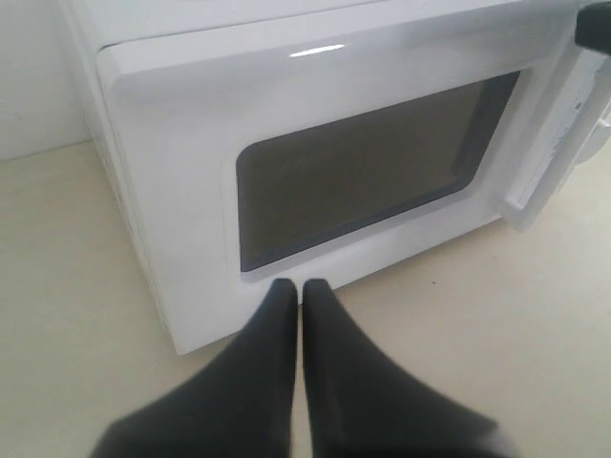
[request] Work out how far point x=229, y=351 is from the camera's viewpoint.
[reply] Roughly 3.1in.
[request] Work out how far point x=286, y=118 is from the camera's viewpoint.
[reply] Roughly 9.6in.
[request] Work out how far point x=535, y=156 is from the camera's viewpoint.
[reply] Roughly 14.9in.
